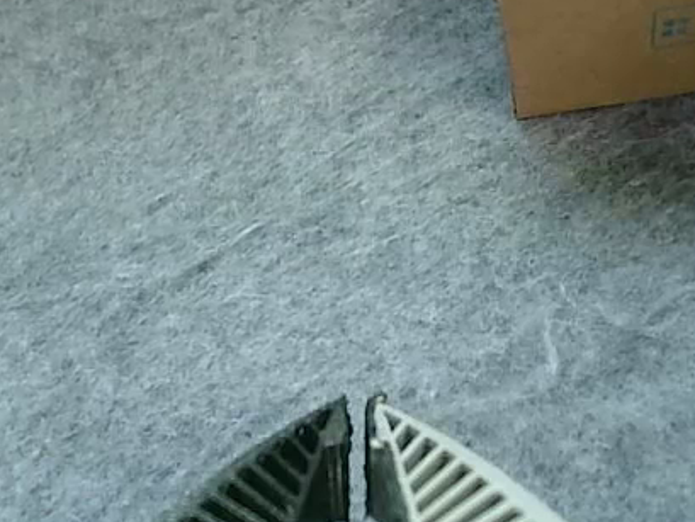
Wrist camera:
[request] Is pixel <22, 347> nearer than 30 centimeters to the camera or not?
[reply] yes
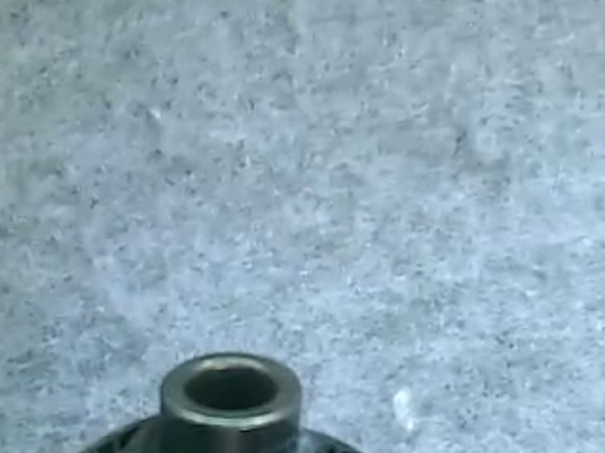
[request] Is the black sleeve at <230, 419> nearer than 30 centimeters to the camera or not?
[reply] yes
